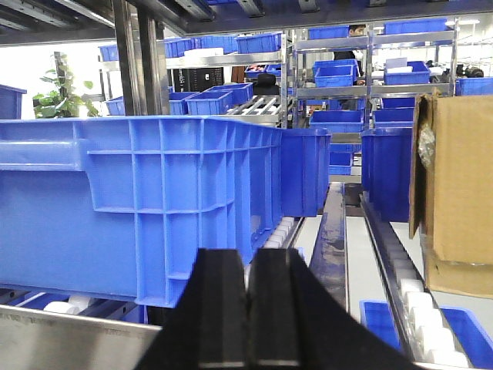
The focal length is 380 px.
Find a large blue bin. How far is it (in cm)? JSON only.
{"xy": [305, 146], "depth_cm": 71.7}
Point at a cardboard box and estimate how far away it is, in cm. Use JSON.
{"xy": [451, 200], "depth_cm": 37.7}
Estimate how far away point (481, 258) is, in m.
0.371
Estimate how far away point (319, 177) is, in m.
0.748
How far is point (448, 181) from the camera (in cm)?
37.6
